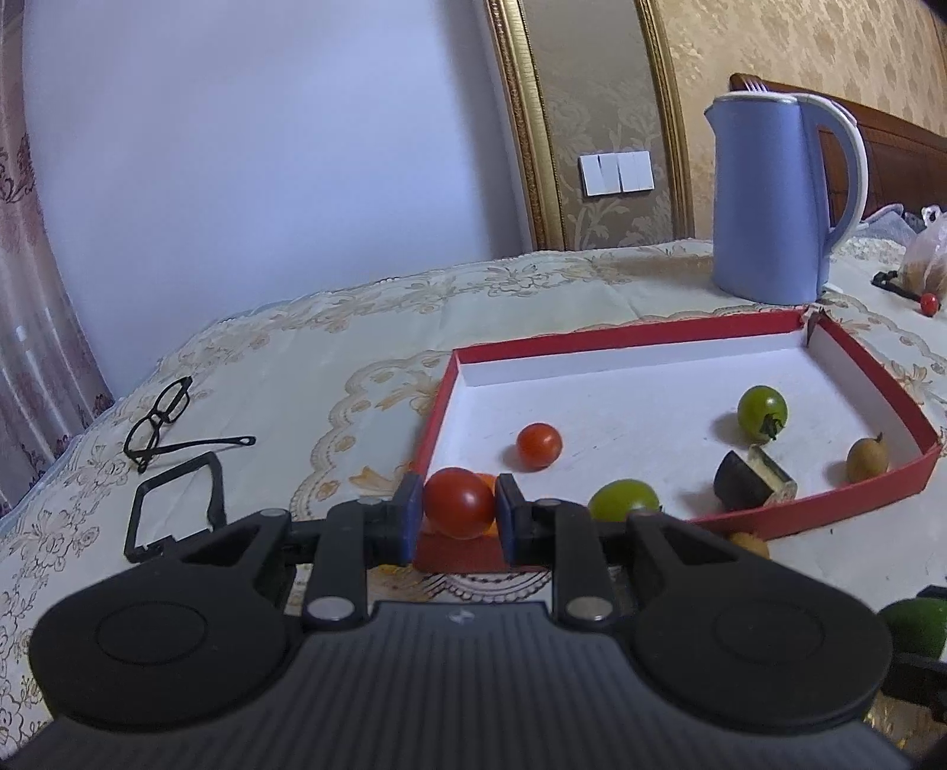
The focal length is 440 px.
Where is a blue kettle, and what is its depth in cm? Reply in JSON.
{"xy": [774, 238], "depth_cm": 36.8}
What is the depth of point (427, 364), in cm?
41.6
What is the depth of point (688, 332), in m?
0.321
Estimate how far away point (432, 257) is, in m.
0.997
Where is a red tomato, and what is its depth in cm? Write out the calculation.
Position in the image: (537, 442)
Endpoints: (519, 455), (560, 434)
Apparent span = sqrt((560 - 519)^2 + (455 - 434)^2) = 46 px
Physical span: about 2.7 cm
Distance from the camera = focal length * physical span / apparent span = 440 * 2.7 / 46 = 25.8 cm
